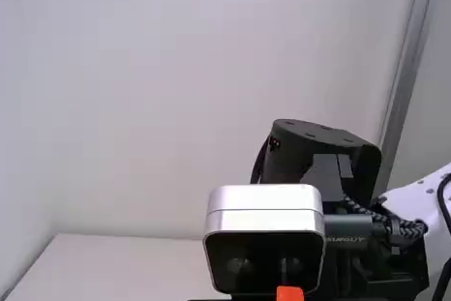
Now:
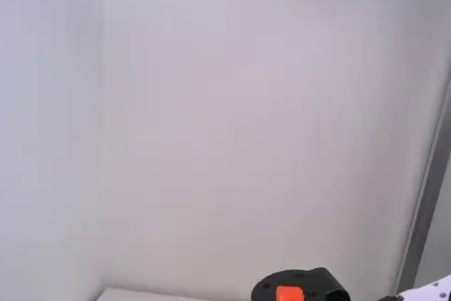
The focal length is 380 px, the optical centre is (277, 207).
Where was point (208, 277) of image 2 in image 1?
[167, 219]
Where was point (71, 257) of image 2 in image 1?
[8, 202]
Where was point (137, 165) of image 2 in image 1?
[78, 96]
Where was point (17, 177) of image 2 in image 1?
out of view
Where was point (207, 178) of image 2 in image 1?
[159, 111]
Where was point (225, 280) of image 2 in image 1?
[185, 221]
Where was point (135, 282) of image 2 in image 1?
[88, 228]
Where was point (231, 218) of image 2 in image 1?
[189, 154]
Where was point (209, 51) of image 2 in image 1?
out of view
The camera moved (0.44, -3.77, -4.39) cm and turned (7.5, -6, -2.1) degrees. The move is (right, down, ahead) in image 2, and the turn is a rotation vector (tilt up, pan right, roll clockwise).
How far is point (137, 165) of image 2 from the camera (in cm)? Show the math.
Same point in image 1: (78, 96)
Lens distortion: small
Corrected for the turn = (78, 96) rotated by (-7.5, 6, 2.1) degrees = (134, 146)
Disparity in y = 146 − 165 = -19 px
Pixels from centre = 146 − 207 = -61 px
Depth = (focal length × move down − pixels from centre × move ahead) ÷ disparity = (380 × (-3.77) − (-61) × (-4.39)) ÷ (-19) = (-1432.6 − 267.79) ÷ (-19) = -1700.39 ÷ (-19) = 89.5 cm
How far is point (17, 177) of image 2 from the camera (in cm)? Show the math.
Same point in image 1: out of view, so can't triangulate
Depth by eye ≈ 61.5 cm
